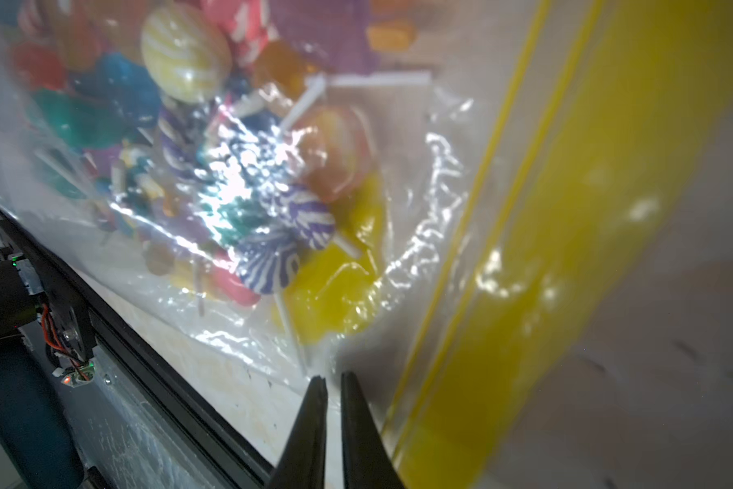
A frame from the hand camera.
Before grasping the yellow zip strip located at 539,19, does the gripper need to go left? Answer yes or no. No.
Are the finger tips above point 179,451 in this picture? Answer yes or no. Yes.
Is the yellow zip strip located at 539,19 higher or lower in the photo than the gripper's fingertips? Higher.
